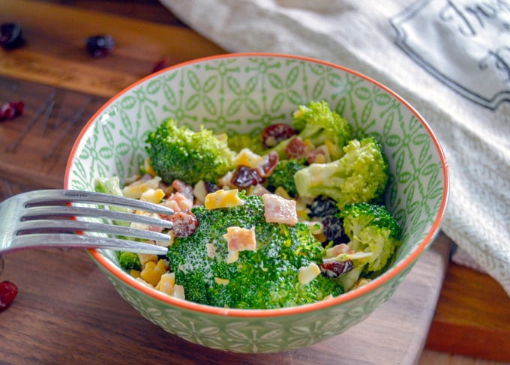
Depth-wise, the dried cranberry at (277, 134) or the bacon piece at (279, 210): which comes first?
the bacon piece

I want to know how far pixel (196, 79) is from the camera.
13.8 inches

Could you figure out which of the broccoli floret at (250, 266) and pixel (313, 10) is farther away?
pixel (313, 10)

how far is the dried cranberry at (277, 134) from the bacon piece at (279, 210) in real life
2.8 inches

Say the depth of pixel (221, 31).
16.8 inches

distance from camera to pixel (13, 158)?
15.1 inches

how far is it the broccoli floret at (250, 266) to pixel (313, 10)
7.8 inches

